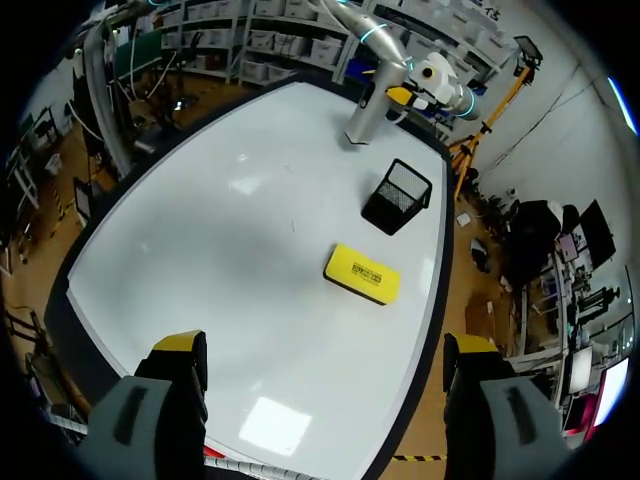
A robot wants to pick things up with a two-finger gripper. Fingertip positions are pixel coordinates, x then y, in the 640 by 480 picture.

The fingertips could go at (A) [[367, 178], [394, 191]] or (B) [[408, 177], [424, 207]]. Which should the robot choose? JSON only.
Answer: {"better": "A", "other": "slips"}

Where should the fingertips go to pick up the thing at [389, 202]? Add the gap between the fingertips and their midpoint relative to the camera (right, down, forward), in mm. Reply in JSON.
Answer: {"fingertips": [[378, 179], [422, 213]], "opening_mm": 90, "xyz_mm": [122, -77, 317]}

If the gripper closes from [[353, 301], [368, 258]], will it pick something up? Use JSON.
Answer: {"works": true}

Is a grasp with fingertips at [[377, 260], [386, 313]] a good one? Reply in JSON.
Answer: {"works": true}

